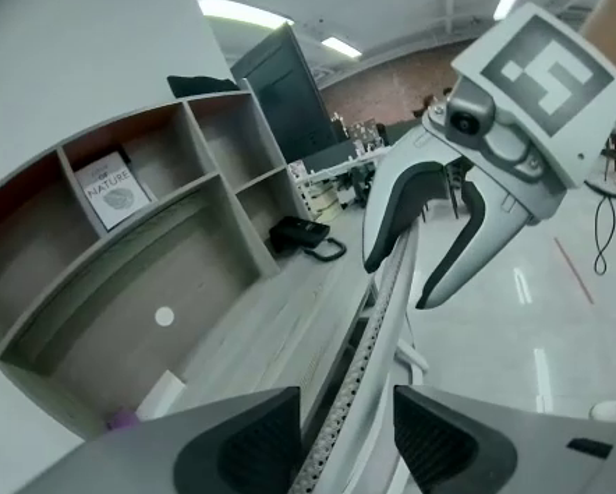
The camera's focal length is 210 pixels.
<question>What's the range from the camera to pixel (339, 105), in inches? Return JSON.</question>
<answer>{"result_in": 194.8}</answer>
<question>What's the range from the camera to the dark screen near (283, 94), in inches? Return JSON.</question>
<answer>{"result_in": 41.1}</answer>
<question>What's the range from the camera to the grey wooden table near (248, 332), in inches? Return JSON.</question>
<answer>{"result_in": 18.9}</answer>
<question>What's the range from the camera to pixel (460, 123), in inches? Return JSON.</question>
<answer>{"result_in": 3.7}</answer>
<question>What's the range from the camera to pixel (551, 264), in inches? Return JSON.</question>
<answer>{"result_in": 31.6}</answer>
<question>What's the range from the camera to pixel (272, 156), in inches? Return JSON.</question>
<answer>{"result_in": 30.0}</answer>
